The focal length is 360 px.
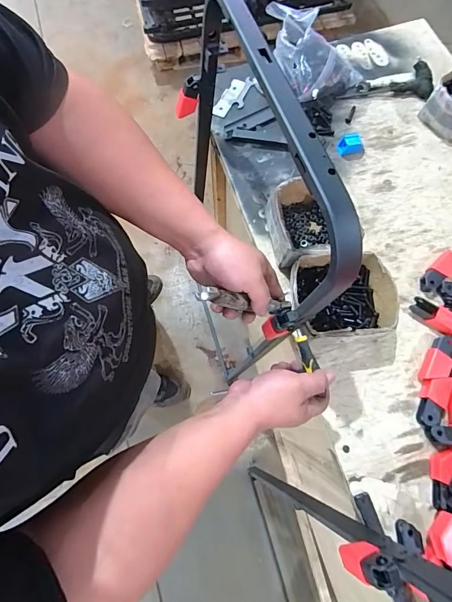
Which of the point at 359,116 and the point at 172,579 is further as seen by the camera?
the point at 172,579

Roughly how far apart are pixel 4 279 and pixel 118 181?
0.164m

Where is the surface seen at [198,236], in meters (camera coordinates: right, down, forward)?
(-0.032, -0.076, 0.397)

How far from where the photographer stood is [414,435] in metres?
0.620

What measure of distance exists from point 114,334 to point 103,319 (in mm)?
22

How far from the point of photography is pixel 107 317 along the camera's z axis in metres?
0.313

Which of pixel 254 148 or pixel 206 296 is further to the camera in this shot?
pixel 254 148

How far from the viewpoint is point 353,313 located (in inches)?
24.95

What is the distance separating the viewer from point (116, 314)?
1.072ft

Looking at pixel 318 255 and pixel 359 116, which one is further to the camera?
pixel 359 116

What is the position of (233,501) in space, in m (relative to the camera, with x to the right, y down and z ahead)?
(0.021, 0.686, 1.351)

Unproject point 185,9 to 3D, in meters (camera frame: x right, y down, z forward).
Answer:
(-0.200, -1.431, 1.560)

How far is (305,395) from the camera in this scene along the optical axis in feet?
1.464

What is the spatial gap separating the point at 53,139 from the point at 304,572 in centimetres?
149.7

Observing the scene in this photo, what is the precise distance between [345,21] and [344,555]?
7.704 feet

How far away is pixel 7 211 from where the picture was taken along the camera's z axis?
227mm

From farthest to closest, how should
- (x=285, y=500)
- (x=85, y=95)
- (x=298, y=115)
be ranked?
(x=285, y=500) → (x=298, y=115) → (x=85, y=95)

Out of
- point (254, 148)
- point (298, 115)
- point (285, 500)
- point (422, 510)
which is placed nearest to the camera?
point (298, 115)

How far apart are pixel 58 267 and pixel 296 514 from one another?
1.230 m

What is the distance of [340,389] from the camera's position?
0.630 m

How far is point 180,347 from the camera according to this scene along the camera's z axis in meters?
1.424

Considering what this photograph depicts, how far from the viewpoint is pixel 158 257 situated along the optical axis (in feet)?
4.869

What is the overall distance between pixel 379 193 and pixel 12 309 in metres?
0.721
